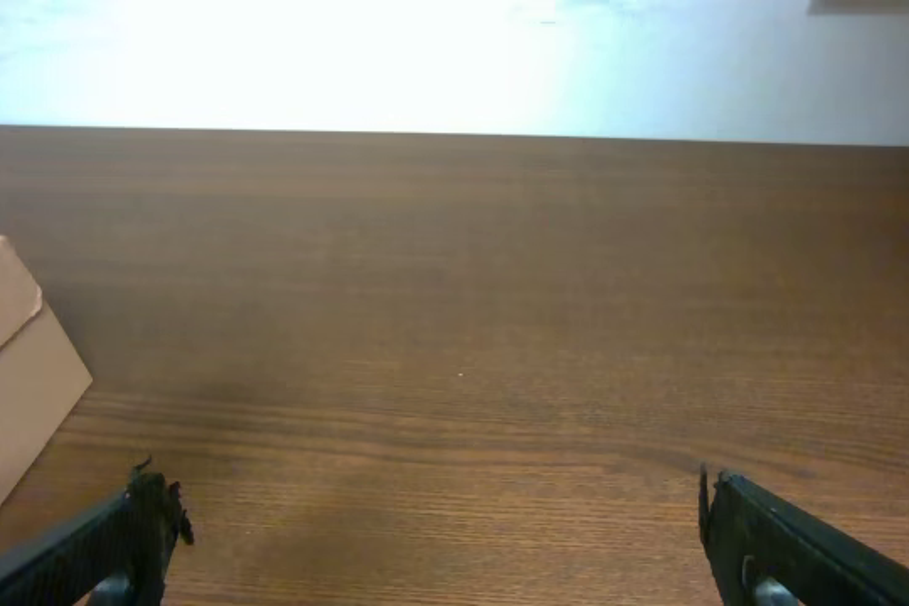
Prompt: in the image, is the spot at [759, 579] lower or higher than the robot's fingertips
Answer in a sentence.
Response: In the image, the spot at [759, 579] appears lower than the robot's fingertips.

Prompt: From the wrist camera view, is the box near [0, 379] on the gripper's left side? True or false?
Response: true

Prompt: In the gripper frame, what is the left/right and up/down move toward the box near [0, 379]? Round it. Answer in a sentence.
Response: Shift 20 cm to the left and 7 cm down.

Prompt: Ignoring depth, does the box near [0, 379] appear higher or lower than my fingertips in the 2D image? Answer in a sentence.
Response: In the 2D image, the box near [0, 379] appears higher than the fingertips.

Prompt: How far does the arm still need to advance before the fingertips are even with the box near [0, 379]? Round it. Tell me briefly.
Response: 14 cm along the approach axis.

